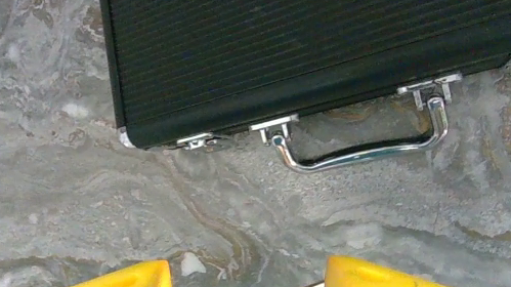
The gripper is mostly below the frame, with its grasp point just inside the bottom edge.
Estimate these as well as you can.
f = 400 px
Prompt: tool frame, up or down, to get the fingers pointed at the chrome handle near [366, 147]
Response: down

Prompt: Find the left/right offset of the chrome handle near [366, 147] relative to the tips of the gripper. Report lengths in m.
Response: right: 0.077

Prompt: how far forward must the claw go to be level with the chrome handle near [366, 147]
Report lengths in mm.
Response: 156

